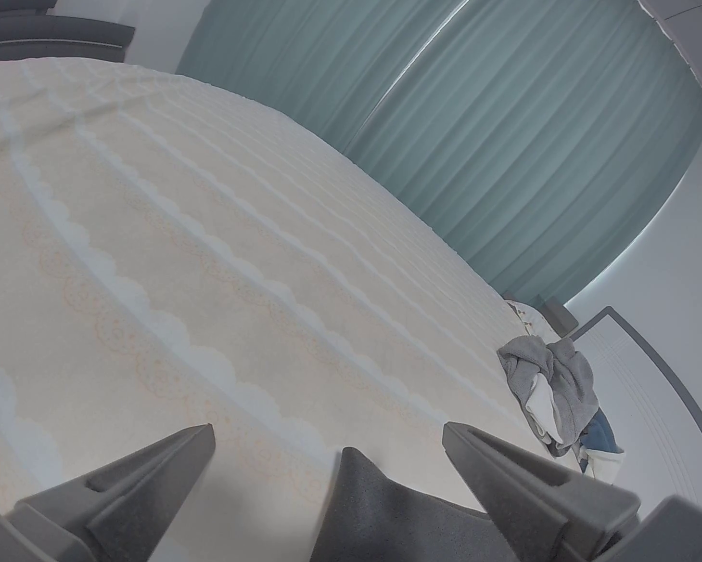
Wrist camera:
From where the picture was taken, point (204, 106) is about 425 mm away.
The estimated distance from point (204, 106) to point (421, 231) is 741 mm.
Looking through the camera, point (421, 259) is about 549 mm away.
By my estimate, point (532, 160) is 1183 mm from the camera.
The z-distance from the camera to point (172, 172) is 192 mm.
Looking at point (421, 231) and point (222, 506), the camera sits closer to point (222, 506).
The direct distance between point (222, 506) and point (172, 172) works out to 258 mm.
In this image, the depth of point (210, 121) is roughly 367 mm.
